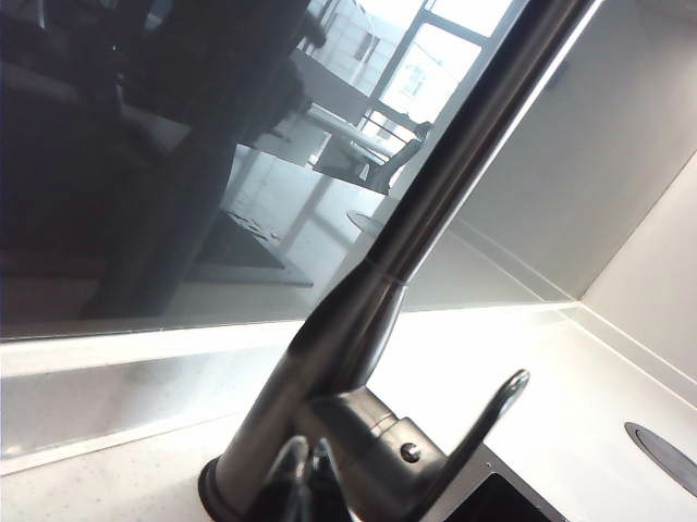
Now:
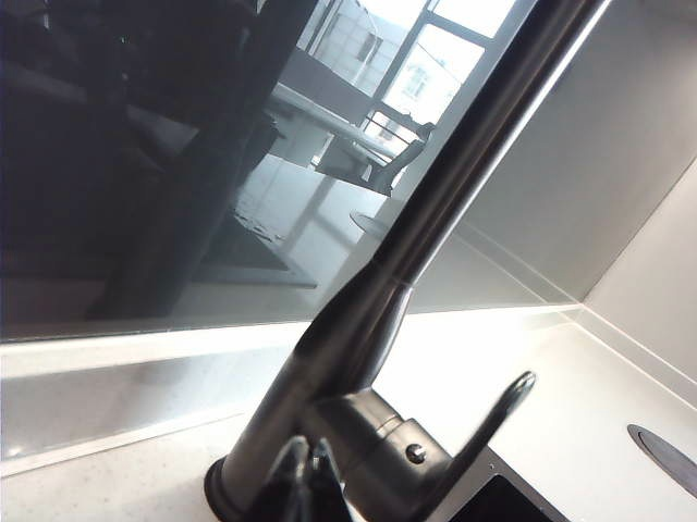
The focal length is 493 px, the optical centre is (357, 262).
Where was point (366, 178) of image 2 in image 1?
[364, 177]
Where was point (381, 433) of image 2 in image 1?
[376, 432]
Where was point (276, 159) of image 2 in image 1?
[273, 158]
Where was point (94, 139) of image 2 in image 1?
[84, 138]
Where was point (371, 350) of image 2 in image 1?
[365, 350]
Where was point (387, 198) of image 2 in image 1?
[384, 197]
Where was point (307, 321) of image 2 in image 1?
[302, 320]
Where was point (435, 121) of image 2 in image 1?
[432, 120]
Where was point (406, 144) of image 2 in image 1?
[404, 143]
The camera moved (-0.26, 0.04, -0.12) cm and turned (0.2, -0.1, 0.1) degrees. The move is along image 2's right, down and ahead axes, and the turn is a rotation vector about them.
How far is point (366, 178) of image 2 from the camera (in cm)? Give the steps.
Match in image 1: (364, 177)
Lens distortion: small
Corrected for the turn = (364, 177) rotated by (-0.2, 0.1, -0.1) degrees = (365, 179)
Shift in x = 365 − 366 = -1 px, too small to triangulate
Estimated depth ≈ 31.7 cm
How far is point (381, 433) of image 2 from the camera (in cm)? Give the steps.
Match in image 1: (376, 432)
Lens distortion: small
Corrected for the turn = (376, 432) rotated by (-0.2, 0.1, -0.1) degrees = (377, 434)
Shift in x = 377 − 381 = -4 px, too small to triangulate
Estimated depth ≈ 20.9 cm
